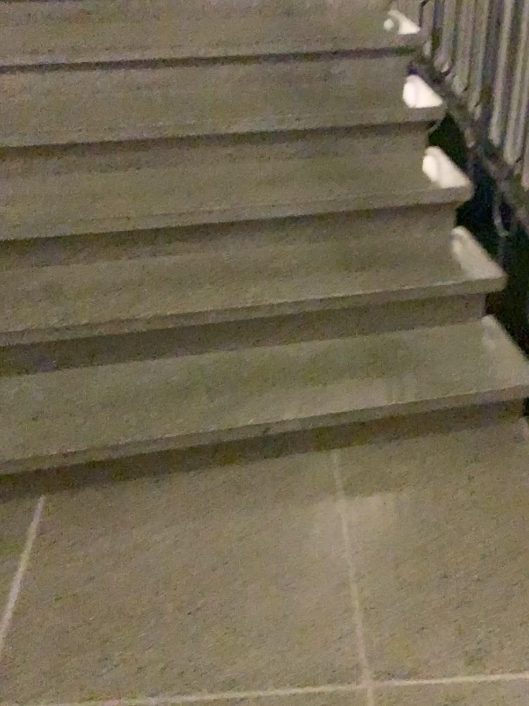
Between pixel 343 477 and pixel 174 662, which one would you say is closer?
pixel 174 662

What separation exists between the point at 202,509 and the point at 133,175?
1.05m

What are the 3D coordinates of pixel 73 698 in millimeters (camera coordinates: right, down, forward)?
(-356, 646, 1645)

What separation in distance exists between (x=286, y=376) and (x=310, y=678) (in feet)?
2.75

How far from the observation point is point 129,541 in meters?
1.99

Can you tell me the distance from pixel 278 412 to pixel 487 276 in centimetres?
76

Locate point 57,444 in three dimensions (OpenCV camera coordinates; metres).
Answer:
(-0.50, 0.22, 2.12)

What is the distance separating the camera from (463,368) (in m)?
2.30

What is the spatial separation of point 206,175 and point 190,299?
439 mm

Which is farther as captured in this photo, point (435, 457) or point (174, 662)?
point (435, 457)

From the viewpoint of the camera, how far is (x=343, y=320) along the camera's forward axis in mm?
2441

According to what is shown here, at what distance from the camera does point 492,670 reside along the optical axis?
1.66 m

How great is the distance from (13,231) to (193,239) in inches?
20.2

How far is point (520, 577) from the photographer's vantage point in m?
1.86

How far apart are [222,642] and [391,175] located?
4.89 feet

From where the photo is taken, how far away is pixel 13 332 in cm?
228

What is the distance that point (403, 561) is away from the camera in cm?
191

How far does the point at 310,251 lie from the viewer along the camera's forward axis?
2.47 metres

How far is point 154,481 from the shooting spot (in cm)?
216

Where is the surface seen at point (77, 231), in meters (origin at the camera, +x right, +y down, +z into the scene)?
(-0.54, -0.35, 2.49)
